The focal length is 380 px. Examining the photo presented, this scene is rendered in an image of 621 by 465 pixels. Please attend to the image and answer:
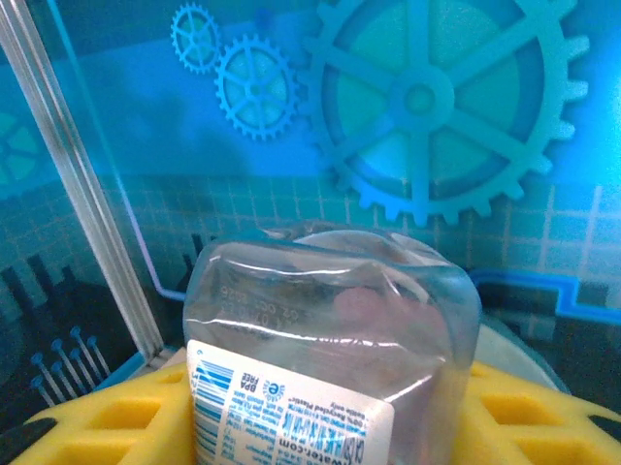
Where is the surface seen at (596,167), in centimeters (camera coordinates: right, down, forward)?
(26.6, -6.5, 35.1)

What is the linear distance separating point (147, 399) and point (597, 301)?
0.47 metres

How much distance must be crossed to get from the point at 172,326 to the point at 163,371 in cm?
80.7

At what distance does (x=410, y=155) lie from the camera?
42.5 centimetres

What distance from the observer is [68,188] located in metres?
0.69

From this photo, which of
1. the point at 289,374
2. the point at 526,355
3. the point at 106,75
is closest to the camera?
the point at 289,374

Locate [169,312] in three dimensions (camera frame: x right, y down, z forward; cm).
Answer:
(-30.2, 16.1, 80.2)

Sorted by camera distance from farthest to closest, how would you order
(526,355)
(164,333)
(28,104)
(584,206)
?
(164,333) → (28,104) → (584,206) → (526,355)

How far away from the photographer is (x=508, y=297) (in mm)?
447

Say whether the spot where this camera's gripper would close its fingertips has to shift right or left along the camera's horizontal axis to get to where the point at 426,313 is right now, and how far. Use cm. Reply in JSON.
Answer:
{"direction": "right", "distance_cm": 1.8}

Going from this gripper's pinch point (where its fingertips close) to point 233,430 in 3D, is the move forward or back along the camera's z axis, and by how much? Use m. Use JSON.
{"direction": "back", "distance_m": 0.026}

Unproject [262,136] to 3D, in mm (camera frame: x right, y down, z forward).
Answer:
(-65, -133, 502)

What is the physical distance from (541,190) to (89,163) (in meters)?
0.71

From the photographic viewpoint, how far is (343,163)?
467 millimetres

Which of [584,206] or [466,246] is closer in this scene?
[584,206]

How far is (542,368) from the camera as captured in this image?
29.9 cm

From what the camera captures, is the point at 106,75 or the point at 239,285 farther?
the point at 106,75

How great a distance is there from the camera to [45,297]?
674mm

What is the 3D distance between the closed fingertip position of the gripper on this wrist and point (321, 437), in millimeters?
31

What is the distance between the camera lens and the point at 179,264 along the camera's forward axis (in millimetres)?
709

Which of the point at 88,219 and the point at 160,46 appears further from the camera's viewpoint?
the point at 88,219

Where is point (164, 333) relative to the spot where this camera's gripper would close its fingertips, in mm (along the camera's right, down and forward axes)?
(-334, 186, 761)

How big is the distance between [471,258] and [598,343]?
166 millimetres

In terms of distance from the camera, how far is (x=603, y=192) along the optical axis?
0.36 metres

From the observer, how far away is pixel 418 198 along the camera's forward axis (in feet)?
1.46

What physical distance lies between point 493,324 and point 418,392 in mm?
333

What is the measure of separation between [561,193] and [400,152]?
0.17 metres
